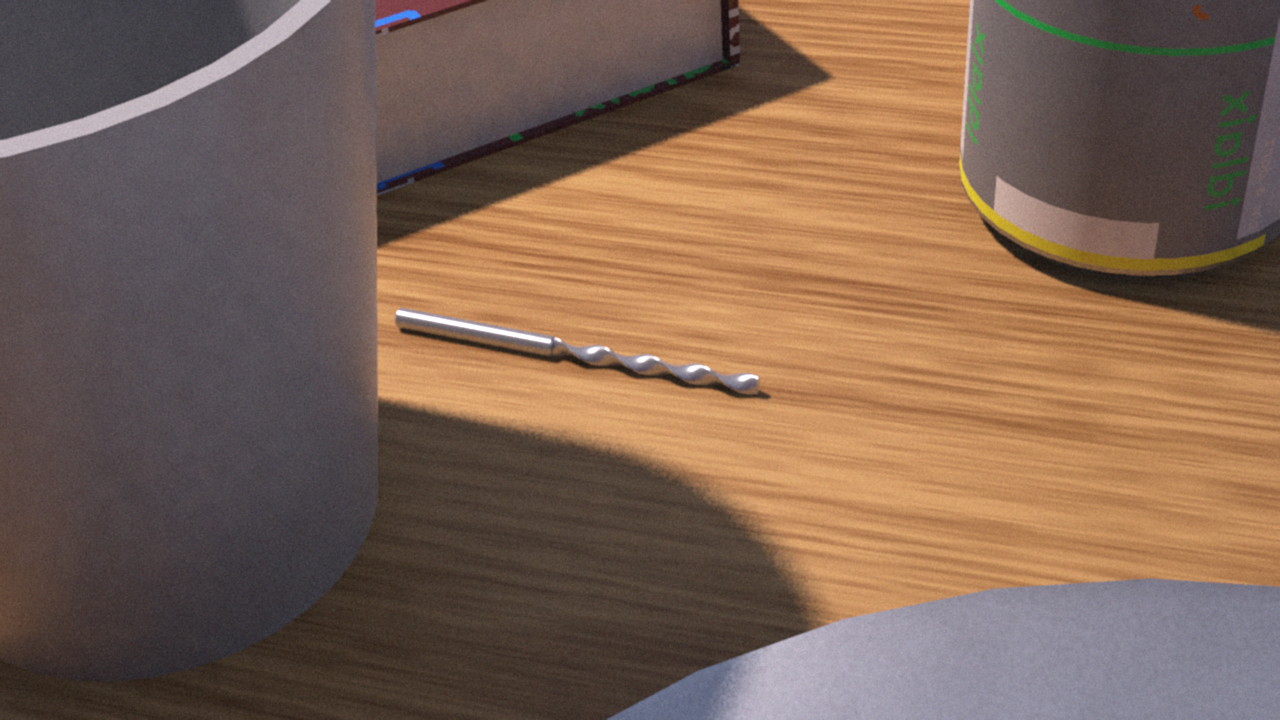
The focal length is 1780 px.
So which is further, pixel (293,288) or pixel (195,64)? Tell me briefly.
From the camera's viewpoint, the farther of pixel (293,288) and pixel (195,64) is pixel (195,64).
Depth-wise, which is further back, pixel (223,222) or pixel (354,364)? Tell me briefly.
Given pixel (223,222) and pixel (354,364), the farther one from the lens is pixel (354,364).
Tell me the distance from the viewpoint to pixel (1269,218). I need it in cm. Roughly is fine. Tell me briefly.
From the lens, pixel (1269,218) is about 26cm away.
What's the camera's distance to pixel (75,561)? I need it in cm. Roughly is fine. Tell me briefly.
Seen from the camera, pixel (75,561) lies at a depth of 20cm.
